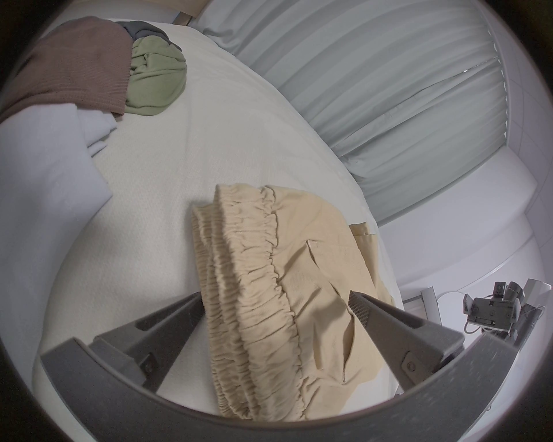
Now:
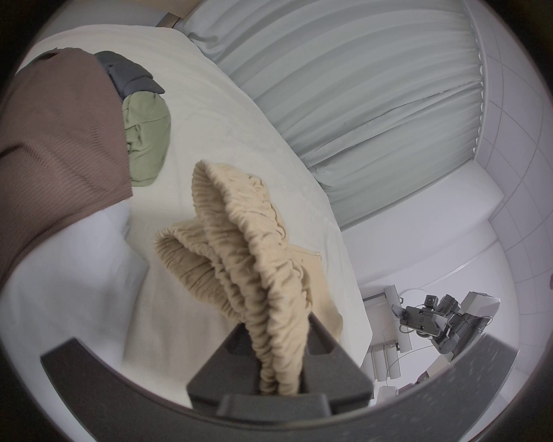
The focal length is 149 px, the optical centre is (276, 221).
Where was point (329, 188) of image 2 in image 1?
[362, 179]
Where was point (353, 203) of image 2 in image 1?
[388, 197]
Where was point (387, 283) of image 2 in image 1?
[425, 285]
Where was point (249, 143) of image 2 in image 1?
[277, 116]
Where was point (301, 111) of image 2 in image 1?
[327, 97]
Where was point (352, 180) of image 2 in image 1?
[387, 170]
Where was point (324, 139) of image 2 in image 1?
[354, 126]
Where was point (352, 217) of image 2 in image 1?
[387, 212]
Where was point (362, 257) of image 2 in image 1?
[399, 256]
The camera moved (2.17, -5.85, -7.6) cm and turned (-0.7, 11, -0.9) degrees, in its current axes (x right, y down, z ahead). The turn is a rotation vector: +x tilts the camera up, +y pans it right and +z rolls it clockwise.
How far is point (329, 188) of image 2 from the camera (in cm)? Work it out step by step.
Same point in image 1: (362, 179)
Lens distortion: too large to triangulate
Estimated depth ≈ 156.4 cm
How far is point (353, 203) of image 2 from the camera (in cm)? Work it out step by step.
Same point in image 1: (388, 197)
Lens distortion: too large to triangulate
Estimated depth ≈ 176.2 cm
